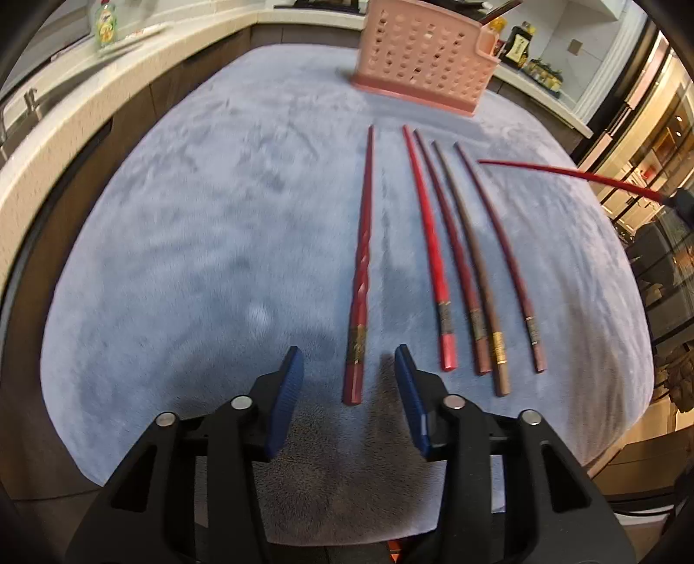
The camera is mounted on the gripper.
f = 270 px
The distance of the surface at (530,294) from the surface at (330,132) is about 0.218 m.
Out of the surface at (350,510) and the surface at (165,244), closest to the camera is the surface at (350,510).
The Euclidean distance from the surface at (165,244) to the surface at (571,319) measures 0.314 m.
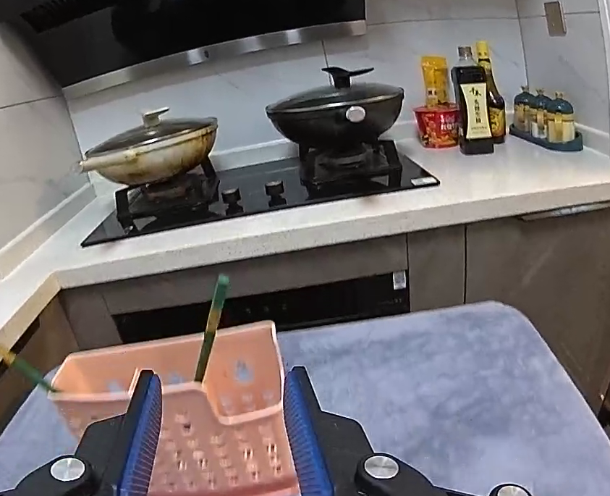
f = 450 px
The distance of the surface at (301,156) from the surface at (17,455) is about 0.942 m.
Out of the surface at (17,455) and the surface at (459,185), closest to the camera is the surface at (17,455).
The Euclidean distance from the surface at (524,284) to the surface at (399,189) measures 0.334 m.
